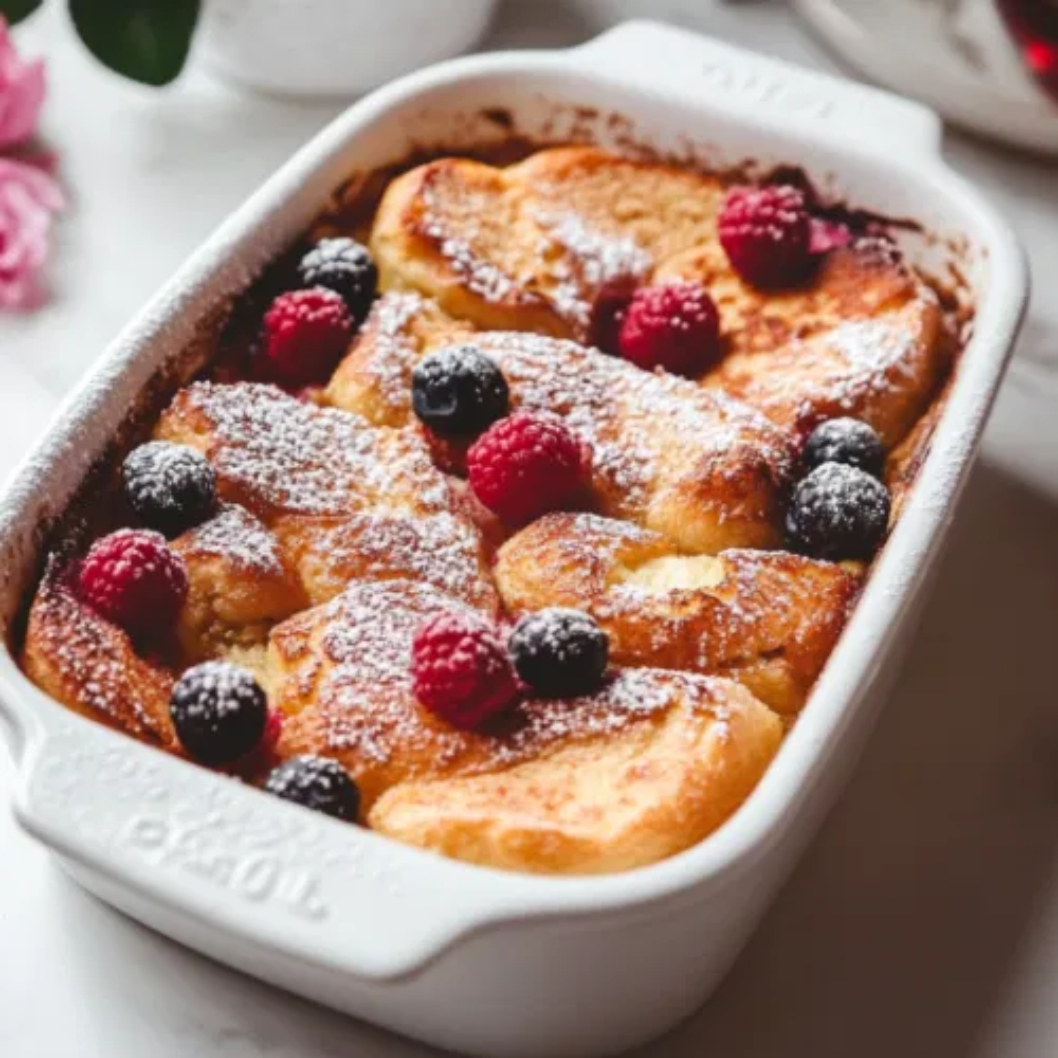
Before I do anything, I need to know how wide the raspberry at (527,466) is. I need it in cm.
From the image, the width of the raspberry at (527,466) is estimated at 2.1cm.

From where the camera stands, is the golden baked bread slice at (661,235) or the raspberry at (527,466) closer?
Looking at the golden baked bread slice at (661,235) and the raspberry at (527,466), the camera sits closer to the raspberry.

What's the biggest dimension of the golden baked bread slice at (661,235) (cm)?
In the real world, the longest dimension of the golden baked bread slice at (661,235) is about 11.6cm.

